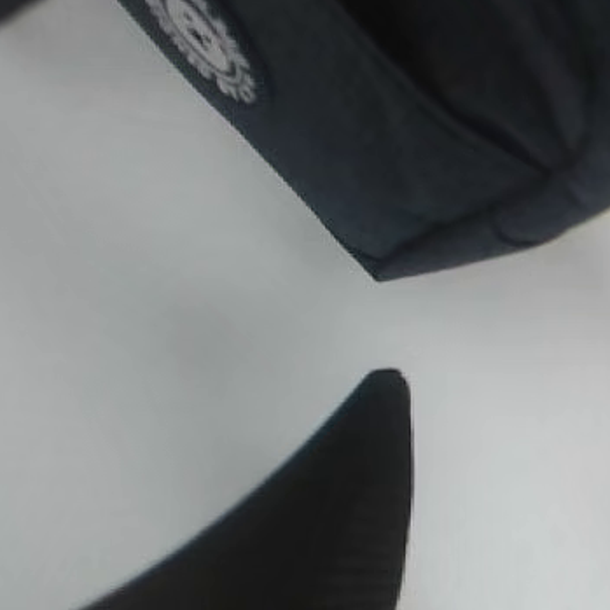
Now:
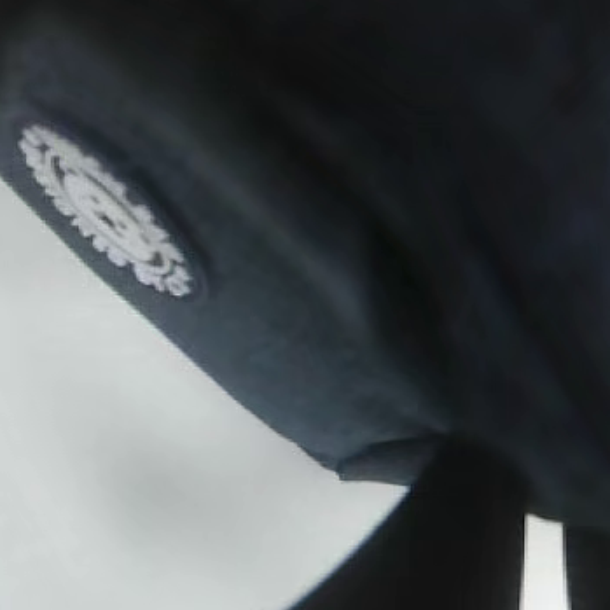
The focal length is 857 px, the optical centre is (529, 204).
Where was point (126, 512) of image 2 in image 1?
[323, 325]
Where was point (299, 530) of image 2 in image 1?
[440, 329]
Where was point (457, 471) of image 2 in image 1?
on the gripper
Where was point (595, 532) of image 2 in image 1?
on the gripper
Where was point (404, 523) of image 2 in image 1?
on the gripper
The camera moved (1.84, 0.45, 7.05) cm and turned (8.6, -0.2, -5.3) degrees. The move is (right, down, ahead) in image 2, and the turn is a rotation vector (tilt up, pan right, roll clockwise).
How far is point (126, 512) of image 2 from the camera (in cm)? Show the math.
In image 1: (323, 325)
Lens distortion: small
Corrected for the turn = (323, 325) rotated by (-8.6, 0.2, 5.3) degrees = (303, 439)
Shift in x = 303 - 126 = 177 px
Pixels from centre = 303 - 529 = -226 px
Depth = (focal length * move right - pixels from centre * move ahead) / shift = (857 * 1.84 - (-226) * 7.05) / 177 = (1576.88 - (-1593.3)) / 177 = 3170.18 / 177 = 17.9 cm
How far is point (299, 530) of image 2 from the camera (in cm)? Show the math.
In image 1: (440, 329)
Lens distortion: small
Corrected for the turn = (440, 329) rotated by (-8.6, 0.2, 5.3) degrees = (422, 455)
Shift in x = 422 - 299 = 123 px
Pixels from centre = 422 - 529 = -107 px
Depth = (focal length * move right - pixels from centre * move ahead) / shift = (857 * 1.84 - (-107) * 7.05) / 123 = (1576.88 - (-754.35)) / 123 = 2331.23 / 123 = 19.0 cm
